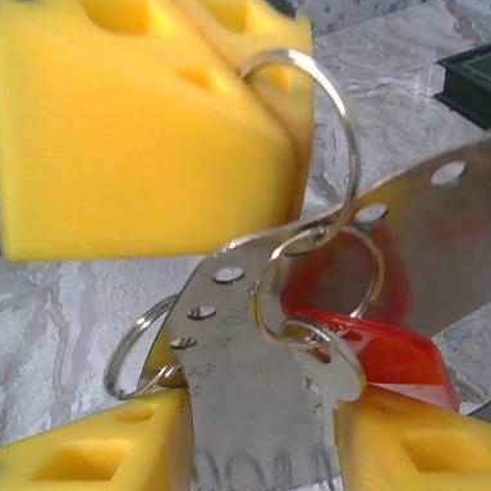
If your gaze crosses the photo side to side and lands on the keys at (391,354) earlier than the toothed silvery blade at (257,452), which edge is it heading toward, left or right? Left
To keep the toothed silvery blade at (257,452) from colliding with the keys at (391,354), which sideways direction in the image should it not be moved, left or right? Right
